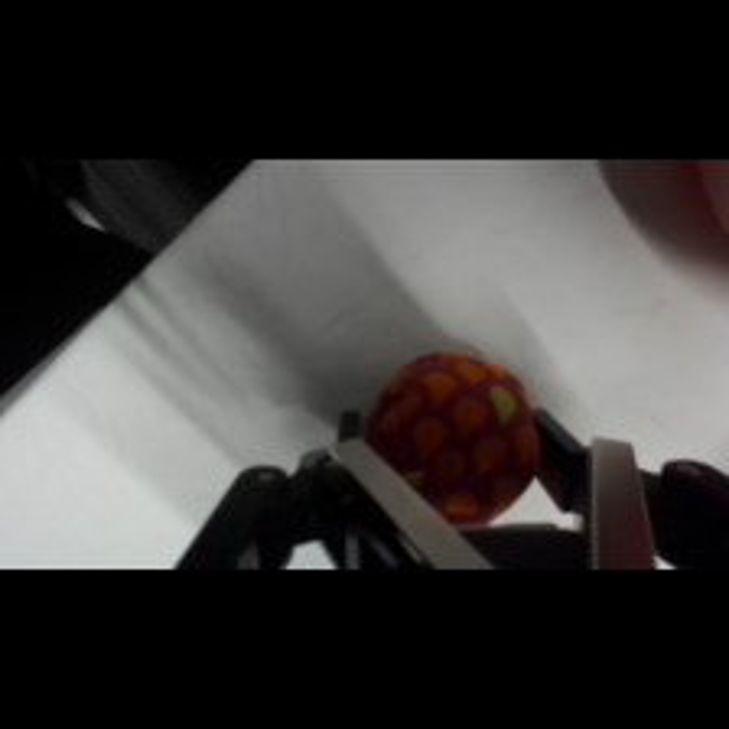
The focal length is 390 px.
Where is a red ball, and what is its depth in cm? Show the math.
Position in the image: (460, 431)
Edges: (401, 372), (524, 489)
Size in pixels = √((524 − 401)² + (489 − 372)²) = 170 px
Actual size ≈ 5.5 cm
Depth = focal length × actual size / size in pixels = 390 × 5.5 / 170 = 12.6 cm
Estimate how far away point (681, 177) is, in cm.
14.9
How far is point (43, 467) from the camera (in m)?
0.18
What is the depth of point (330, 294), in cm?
15.9
